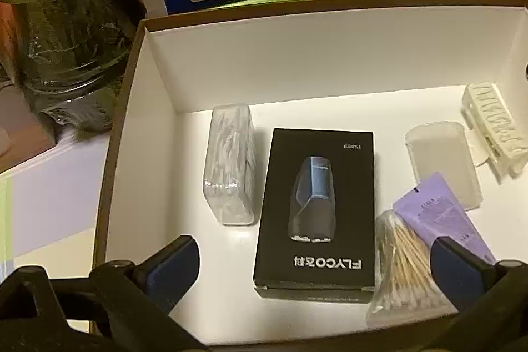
1. In Hebrew reading order, which of the purple tube or the wrapped pack would be read first? Format: JSON
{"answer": "the purple tube"}
2. Suppose the image is rotated so its left edge becomes the top edge. Would the wrapped pack be below or above the purple tube? Format: JSON
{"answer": "above"}
3. To tow the white clip further from the centre of the photo, which side of it should the rope be tied to, left or right? Format: JSON
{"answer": "right"}
